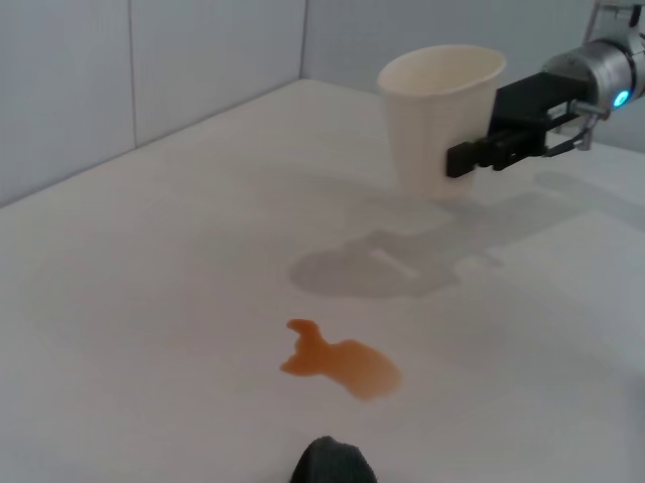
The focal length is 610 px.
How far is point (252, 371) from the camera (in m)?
0.38
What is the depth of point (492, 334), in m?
0.44
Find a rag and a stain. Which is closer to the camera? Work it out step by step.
Rag: pixel (333, 462), depth ≈ 28.9 cm
Stain: pixel (341, 362), depth ≈ 39.9 cm
Depths: 28.9 < 39.9
Answer: rag
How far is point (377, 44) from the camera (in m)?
0.88
